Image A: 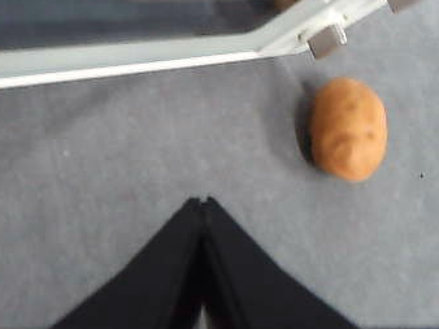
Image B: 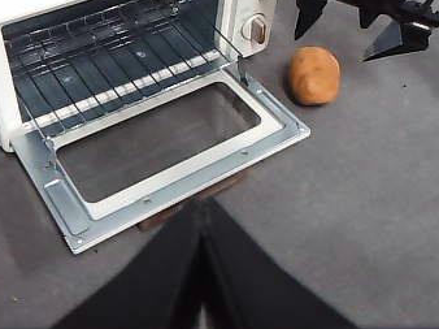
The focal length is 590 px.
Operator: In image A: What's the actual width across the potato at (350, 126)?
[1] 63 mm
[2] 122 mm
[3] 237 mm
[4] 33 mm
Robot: 1
